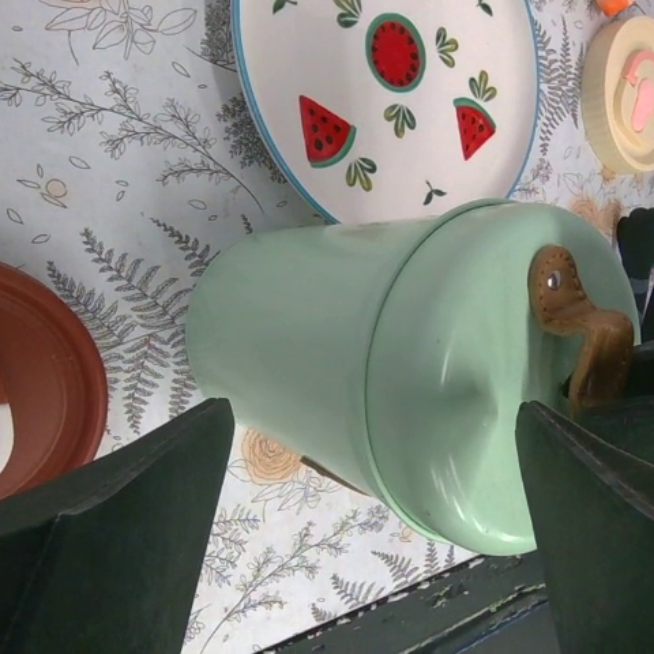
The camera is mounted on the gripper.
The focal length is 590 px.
**Would the gripper need to travel left to come in line with the cream lid at pixel (631, 78), which stays still?**
No.

**If the robot picked up the brown strap at pixel (566, 314), which way would it have to carry it in the image to reach the cream lid at pixel (631, 78), down or up?**
up

**Relative to the brown strap at pixel (566, 314), is the gripper positioned on the left or the right in this image?**
left

**With respect to the camera, is the cream lid at pixel (631, 78) moved farther or closer when it's brought to the brown strap at pixel (566, 314)?**
closer

